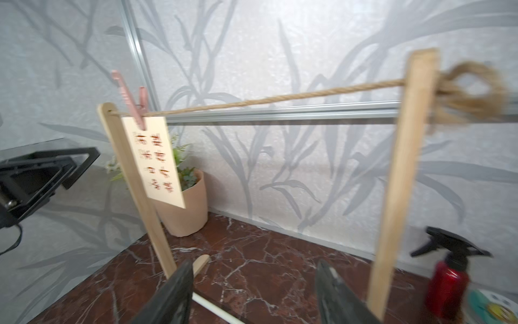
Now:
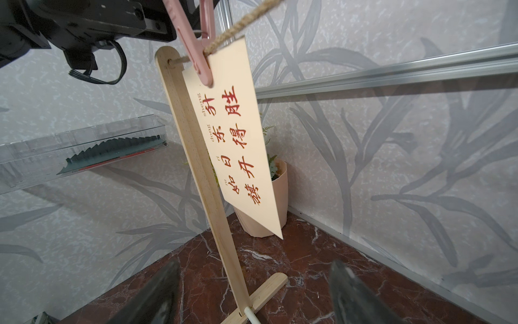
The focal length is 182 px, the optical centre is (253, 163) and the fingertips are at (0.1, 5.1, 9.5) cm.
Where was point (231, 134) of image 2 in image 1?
[155, 155]
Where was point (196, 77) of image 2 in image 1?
[134, 124]
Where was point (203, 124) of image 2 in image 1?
[135, 149]
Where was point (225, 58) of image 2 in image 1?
[155, 120]
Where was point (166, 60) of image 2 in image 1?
[107, 110]
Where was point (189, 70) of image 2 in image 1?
[126, 119]
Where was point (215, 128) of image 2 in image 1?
[144, 151]
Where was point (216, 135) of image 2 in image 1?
[145, 155]
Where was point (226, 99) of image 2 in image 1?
[153, 138]
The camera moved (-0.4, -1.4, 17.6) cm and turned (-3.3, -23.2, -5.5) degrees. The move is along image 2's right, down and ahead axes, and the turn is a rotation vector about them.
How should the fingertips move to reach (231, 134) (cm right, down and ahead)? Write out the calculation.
Match in image 1: (155, 155)
Lens distortion: small
With the camera's turn undone = (155, 155) rotated by (3.3, 23.2, 5.5) degrees = (238, 141)
Shift in x = 238 - 231 = 7 px, too small to triangulate
Depth ≈ 18.2 cm
Right of the camera ≈ -2.2 cm
Down from the camera ≈ -2.7 cm
From the fingertips = (right, down, depth) - fingertips = (-2.2, -2.7, 18.2) - (0.1, 5.1, 9.5) = (-2.3, -7.8, 8.7) cm
Would closing now pinch that exact spot? no
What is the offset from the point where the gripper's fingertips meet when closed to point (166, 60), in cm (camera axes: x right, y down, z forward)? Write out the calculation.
Match in image 1: (107, 110)
Lens distortion: small
With the camera's turn undone = (107, 110) rotated by (3.3, 23.2, 5.5) degrees = (206, 101)
Shift in y = 101 - 60 = 41 px
Pixels from centre = 101 - 163 = -62 px
Depth = (focal length * move down - pixels from centre * move ahead) / shift = (182 * (-1.4) - (-62) * 17.6) / 41 = (-254.8 - (-1091.2)) / 41 = 836.4 / 41 = 20.4 cm
Right of the camera ≈ -9.7 cm
Down from the camera ≈ -10.8 cm
From the fingertips = (right, down, depth) - fingertips = (-9.7, -10.8, 20.4) - (0.1, 5.1, 9.5) = (-9.8, -15.9, 10.9) cm
Would closing now pinch that exact spot? no
